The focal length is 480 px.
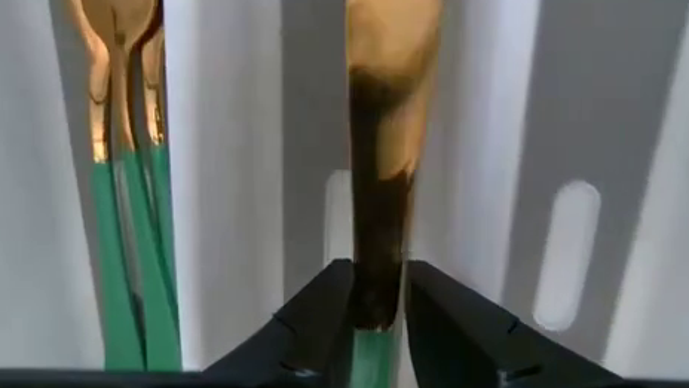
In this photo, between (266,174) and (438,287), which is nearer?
(438,287)

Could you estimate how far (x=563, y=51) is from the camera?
0.104 m

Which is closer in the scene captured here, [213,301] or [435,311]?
[435,311]

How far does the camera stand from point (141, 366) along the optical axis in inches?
5.55

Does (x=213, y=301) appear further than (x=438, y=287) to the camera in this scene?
Yes

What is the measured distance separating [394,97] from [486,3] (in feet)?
0.124

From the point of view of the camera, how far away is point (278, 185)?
0.123 metres

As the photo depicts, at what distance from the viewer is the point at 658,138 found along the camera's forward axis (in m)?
0.110

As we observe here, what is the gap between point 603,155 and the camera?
0.366 ft

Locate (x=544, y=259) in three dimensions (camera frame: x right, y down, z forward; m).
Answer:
(0.048, 0.016, 0.117)

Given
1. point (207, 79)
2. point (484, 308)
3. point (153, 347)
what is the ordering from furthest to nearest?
point (153, 347) → point (207, 79) → point (484, 308)

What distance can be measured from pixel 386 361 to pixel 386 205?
4.2 centimetres

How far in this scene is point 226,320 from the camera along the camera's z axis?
0.126 metres

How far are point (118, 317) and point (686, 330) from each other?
14.6 centimetres

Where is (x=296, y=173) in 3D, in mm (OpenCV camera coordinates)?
(-12, -5, 122)

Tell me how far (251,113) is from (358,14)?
0.154 feet

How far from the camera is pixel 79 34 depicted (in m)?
0.111

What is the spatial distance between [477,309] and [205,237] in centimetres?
6.7

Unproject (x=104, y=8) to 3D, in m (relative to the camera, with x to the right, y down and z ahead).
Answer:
(-0.054, -0.042, 0.106)

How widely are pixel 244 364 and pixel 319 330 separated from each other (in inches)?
0.55

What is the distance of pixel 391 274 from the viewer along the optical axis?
0.312ft

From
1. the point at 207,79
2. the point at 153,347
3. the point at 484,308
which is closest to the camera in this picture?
the point at 484,308

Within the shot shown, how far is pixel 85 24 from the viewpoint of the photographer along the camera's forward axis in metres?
0.108
